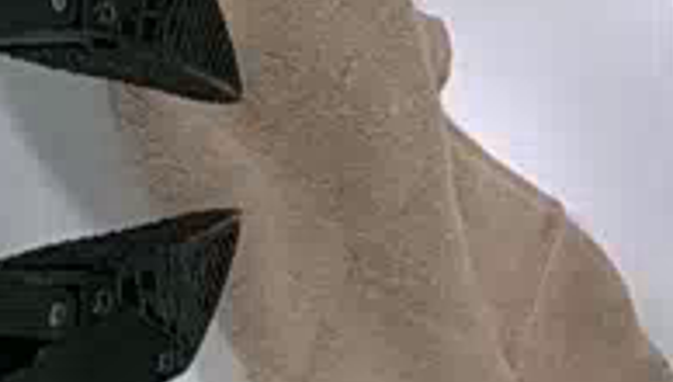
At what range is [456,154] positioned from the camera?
351 mm

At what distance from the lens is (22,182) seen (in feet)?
0.821

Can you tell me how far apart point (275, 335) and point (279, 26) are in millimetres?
119

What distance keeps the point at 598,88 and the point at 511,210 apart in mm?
107

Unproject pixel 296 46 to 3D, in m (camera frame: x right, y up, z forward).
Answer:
(-0.013, 0.053, 0.283)

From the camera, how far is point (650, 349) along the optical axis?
1.394 feet

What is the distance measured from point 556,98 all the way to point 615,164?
8.0 centimetres

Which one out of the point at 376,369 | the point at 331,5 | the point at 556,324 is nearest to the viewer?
the point at 331,5

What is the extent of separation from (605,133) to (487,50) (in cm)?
12.4

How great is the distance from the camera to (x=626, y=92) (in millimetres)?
448

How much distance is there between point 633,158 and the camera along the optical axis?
18.36 inches

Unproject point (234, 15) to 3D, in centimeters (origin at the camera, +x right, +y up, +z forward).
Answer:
(-3.5, 6.2, 27.5)

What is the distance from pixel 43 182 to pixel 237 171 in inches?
2.48

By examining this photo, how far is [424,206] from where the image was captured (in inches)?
12.35

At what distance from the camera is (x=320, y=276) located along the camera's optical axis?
312 millimetres

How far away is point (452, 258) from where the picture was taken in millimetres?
326

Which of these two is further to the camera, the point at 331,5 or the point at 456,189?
the point at 456,189

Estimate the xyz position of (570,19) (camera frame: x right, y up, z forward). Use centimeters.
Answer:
(13.0, 9.6, 40.1)

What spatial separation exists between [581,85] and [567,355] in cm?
15.7

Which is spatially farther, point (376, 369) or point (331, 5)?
point (376, 369)

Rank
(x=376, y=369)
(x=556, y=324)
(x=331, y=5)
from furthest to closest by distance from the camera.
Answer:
1. (x=556, y=324)
2. (x=376, y=369)
3. (x=331, y=5)

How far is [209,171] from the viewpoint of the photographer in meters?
0.281

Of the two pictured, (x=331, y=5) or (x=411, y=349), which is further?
(x=411, y=349)
